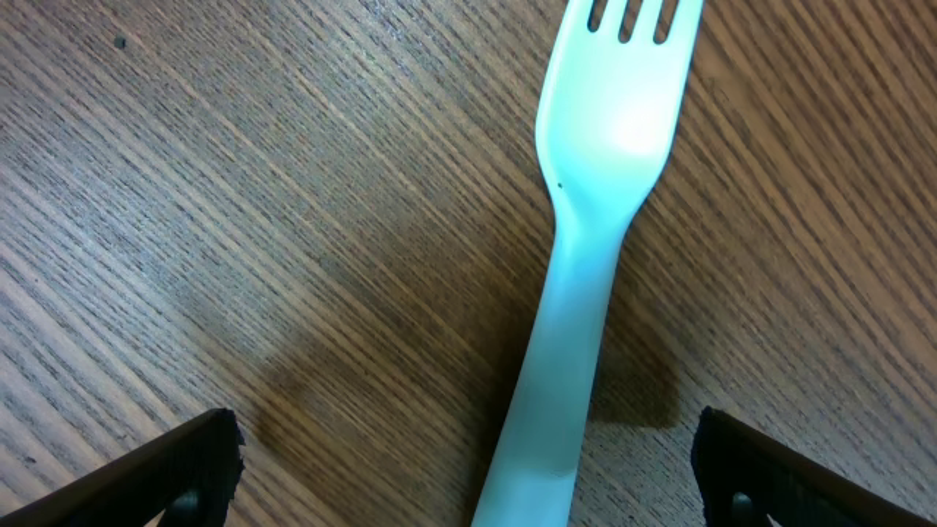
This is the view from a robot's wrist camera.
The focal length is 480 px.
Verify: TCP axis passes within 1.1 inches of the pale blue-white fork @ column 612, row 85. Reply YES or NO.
NO.

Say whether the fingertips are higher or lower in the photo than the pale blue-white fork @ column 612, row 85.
Lower.

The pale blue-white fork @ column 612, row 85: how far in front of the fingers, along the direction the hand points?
2.3 centimetres.

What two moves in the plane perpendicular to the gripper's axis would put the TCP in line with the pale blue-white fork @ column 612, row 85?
Right: 2.7 centimetres, then up: 6.3 centimetres.

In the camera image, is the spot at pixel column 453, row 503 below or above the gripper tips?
Below.

